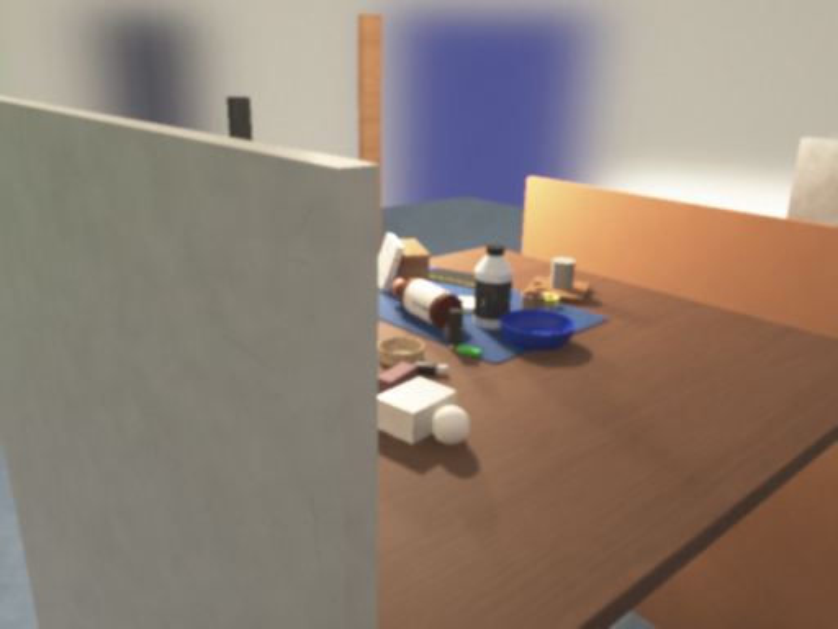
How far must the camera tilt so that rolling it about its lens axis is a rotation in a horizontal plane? 71°
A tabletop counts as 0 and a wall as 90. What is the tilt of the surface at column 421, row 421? 90°
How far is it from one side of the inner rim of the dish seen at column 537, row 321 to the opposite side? 113 mm
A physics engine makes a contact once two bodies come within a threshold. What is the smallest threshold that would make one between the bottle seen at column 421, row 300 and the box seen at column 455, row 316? 48 mm
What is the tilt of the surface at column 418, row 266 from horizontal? 90°
